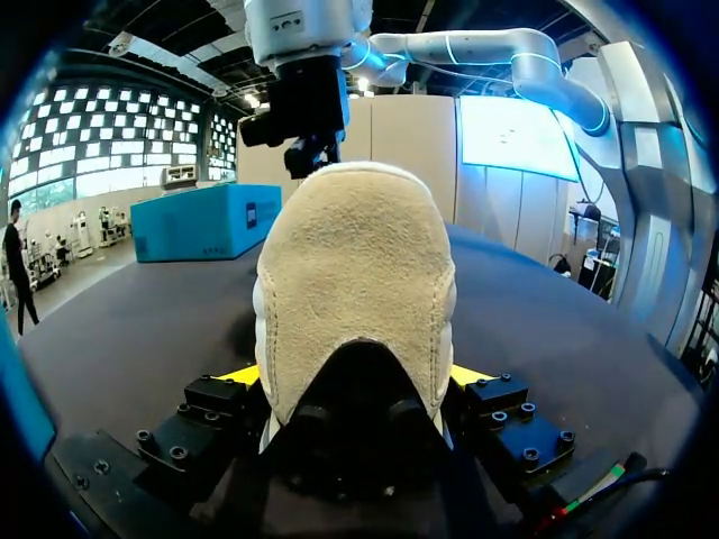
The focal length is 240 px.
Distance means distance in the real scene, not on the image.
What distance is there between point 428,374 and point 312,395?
0.04 metres

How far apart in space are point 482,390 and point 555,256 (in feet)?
9.42

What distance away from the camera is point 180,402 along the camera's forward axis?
105 millimetres

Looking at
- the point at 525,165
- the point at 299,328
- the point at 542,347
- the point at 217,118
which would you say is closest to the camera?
the point at 299,328

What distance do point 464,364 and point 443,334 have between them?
10.1 cm

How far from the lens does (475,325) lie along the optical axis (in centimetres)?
20.5

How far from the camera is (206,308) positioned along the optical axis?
0.23 m

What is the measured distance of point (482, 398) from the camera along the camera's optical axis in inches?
2.68

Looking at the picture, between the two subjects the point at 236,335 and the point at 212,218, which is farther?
the point at 212,218

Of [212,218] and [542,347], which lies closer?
[542,347]

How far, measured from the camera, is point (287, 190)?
242.1 cm

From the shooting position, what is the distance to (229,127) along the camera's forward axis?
4.77 m

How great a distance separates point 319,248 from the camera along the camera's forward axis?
0.256ft

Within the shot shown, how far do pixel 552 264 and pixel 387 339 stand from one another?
2896 millimetres

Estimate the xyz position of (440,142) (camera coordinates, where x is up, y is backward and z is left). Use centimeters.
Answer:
(124.0, -186.8, -77.8)

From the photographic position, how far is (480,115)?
148.2 cm

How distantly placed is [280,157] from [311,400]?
2.71 meters

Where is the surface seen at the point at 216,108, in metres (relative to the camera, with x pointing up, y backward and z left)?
(4.422, -4.289, 3.739)

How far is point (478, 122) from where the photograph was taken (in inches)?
60.02

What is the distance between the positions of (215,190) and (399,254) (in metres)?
0.41

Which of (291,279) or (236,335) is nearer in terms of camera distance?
(291,279)

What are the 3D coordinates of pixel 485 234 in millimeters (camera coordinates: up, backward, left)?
(419, -2152, -1311)

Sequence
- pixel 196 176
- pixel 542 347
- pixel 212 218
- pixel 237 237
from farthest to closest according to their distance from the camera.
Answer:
pixel 196 176 > pixel 237 237 > pixel 212 218 > pixel 542 347
